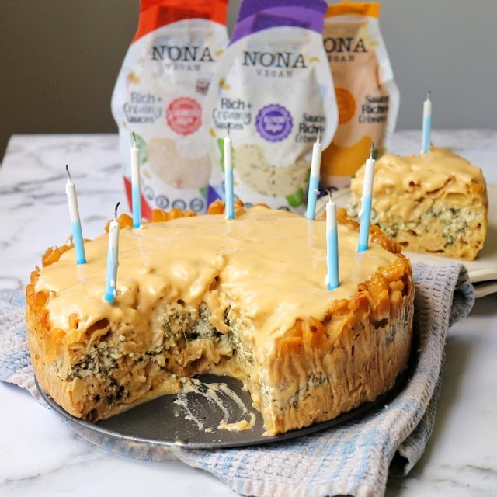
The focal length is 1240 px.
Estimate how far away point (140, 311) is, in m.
0.700
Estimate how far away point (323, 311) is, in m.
0.665
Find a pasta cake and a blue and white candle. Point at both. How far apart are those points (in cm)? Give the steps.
Pasta cake: at (222, 317), depth ≈ 72.4 cm
Blue and white candle: at (366, 203), depth ≈ 73.0 cm
Gap in the image plane ≈ 10.8 cm
Depth gap = 73.0 - 72.4 = 0.6 cm
Distance = √(gap in the image plane² + depth gap²) = √(10.8² + 0.6²) = 10.8 cm
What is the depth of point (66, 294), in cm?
69.4
